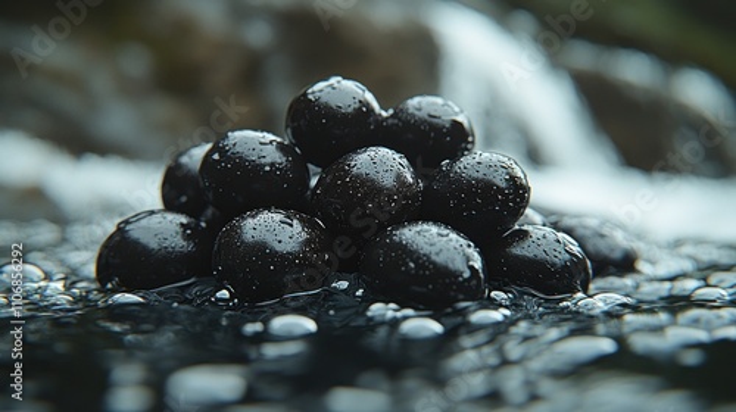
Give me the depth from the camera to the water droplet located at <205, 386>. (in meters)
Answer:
Depth: 0.162 m.
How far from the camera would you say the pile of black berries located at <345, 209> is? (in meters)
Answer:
Roughly 0.203 m from the viewpoint.
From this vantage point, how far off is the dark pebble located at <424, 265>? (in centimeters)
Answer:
Its depth is about 19.2 cm.
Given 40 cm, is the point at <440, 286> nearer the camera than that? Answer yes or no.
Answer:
Yes.
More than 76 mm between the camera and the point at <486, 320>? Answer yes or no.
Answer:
Yes.
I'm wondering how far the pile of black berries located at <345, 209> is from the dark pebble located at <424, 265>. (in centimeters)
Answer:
Looks like 2.1 cm.
